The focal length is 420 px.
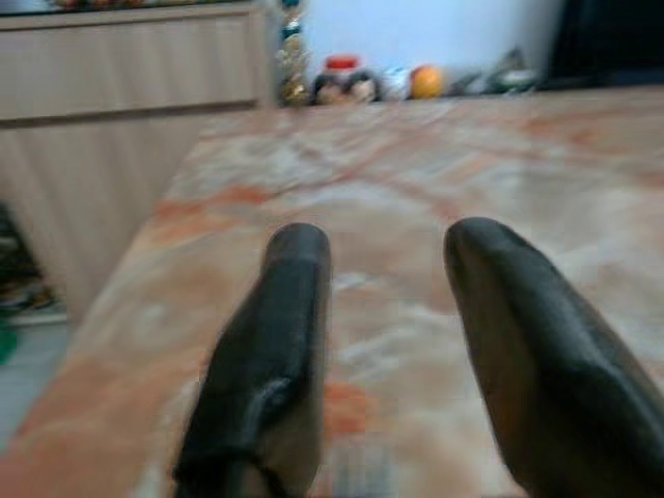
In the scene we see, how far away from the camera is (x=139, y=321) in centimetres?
27.6

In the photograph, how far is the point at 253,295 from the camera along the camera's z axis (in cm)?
7.4

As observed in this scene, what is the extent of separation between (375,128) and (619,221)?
359mm

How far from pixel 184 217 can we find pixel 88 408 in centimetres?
21.6

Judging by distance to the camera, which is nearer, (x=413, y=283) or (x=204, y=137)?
(x=413, y=283)

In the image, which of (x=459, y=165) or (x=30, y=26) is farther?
(x=30, y=26)

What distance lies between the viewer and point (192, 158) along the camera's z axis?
21.52 inches

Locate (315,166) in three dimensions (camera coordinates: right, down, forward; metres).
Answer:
(-0.019, -0.090, 0.502)

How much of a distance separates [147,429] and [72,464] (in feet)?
0.109

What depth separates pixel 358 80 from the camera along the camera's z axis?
4.196ft

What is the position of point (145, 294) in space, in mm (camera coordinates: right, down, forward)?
(-133, 38, 301)

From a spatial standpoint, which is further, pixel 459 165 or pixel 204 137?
pixel 204 137

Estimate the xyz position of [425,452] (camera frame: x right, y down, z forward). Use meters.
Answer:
(0.043, 0.096, 0.189)

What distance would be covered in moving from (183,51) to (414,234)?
654 millimetres

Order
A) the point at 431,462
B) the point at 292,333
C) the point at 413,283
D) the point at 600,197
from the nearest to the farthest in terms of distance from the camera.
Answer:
1. the point at 292,333
2. the point at 431,462
3. the point at 413,283
4. the point at 600,197

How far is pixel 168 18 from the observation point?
0.764 meters

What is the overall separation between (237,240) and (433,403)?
0.712ft

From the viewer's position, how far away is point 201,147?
1.915 feet

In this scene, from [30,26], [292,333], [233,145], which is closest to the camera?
[292,333]

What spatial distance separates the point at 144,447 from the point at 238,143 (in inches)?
18.11

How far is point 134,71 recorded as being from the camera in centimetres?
79.2

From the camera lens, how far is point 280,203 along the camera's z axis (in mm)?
418

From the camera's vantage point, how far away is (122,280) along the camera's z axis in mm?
317
